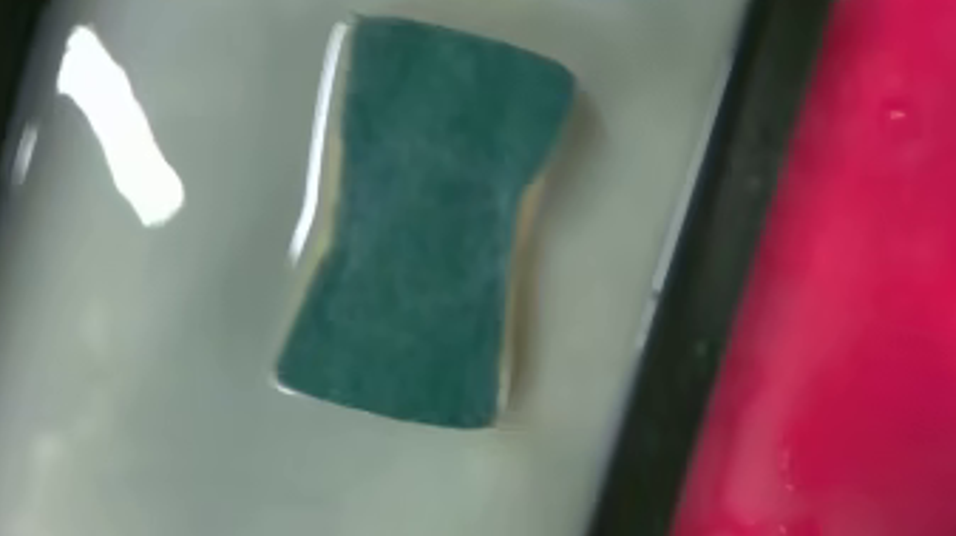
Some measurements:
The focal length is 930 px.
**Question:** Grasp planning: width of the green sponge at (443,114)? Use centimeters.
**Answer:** ~4.7 cm

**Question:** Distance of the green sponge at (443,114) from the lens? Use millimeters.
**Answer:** ~210 mm

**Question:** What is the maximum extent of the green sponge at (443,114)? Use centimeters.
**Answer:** ~8.9 cm

